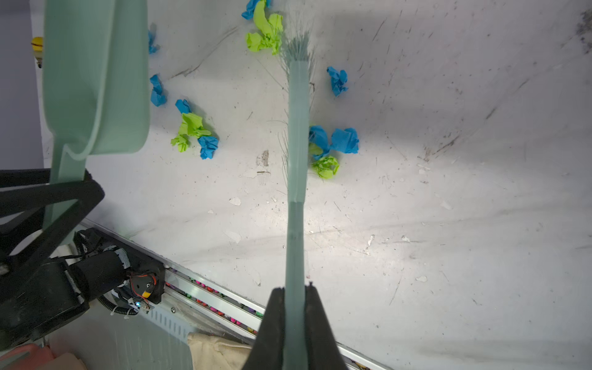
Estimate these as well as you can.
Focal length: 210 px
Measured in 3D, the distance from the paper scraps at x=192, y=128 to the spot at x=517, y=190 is 33.5 centimetres.
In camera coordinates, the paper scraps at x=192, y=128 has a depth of 26.4 centimetres.
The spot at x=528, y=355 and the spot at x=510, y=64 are 23.7 centimetres apart.
